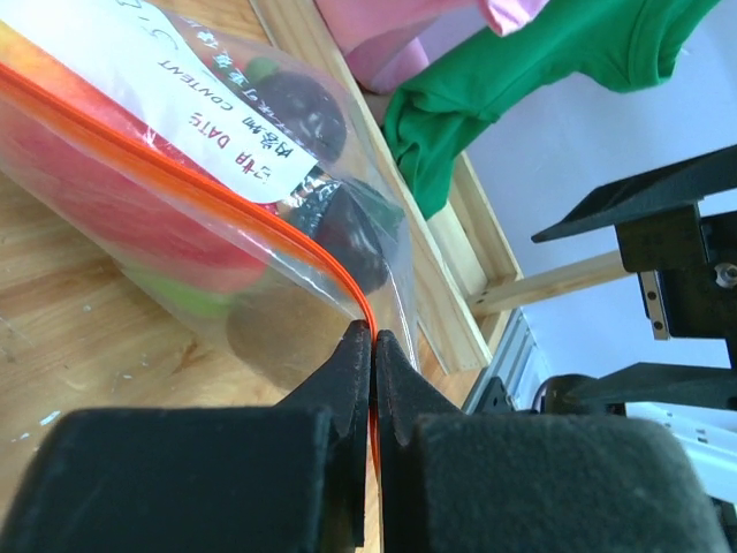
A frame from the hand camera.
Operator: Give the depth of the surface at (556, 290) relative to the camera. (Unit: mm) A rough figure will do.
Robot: Around 499 mm.
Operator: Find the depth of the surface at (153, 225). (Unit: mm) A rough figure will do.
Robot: Around 152 mm.
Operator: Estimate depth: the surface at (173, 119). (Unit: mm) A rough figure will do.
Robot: Around 139 mm.
